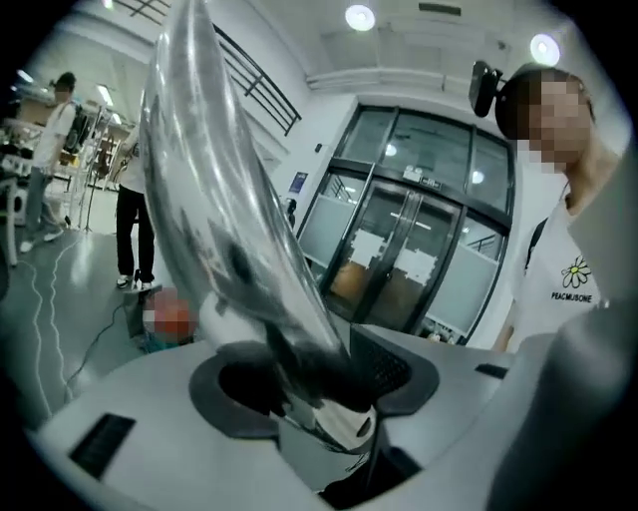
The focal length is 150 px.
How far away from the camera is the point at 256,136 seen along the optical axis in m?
2.322

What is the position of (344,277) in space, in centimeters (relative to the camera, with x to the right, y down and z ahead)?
(48.5, 43.0, 258.7)

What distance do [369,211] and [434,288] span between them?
1.631 metres

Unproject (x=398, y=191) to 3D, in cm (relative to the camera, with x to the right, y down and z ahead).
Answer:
(138.1, -105.1, 227.4)

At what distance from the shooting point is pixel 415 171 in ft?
6.784

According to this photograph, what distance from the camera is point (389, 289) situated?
2240 millimetres

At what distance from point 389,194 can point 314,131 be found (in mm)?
2118

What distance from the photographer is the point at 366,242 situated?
2473 mm

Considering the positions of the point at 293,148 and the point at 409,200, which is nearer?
the point at 409,200

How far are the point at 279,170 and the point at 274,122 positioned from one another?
3.591 ft

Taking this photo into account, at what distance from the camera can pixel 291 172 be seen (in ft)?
9.519

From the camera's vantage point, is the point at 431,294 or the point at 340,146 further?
the point at 340,146

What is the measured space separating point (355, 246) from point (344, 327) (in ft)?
4.452

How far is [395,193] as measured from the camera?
2.296 m

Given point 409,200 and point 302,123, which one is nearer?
point 409,200

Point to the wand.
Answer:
(229, 230)

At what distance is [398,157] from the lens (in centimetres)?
238.9

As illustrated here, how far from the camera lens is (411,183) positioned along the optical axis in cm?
210.9
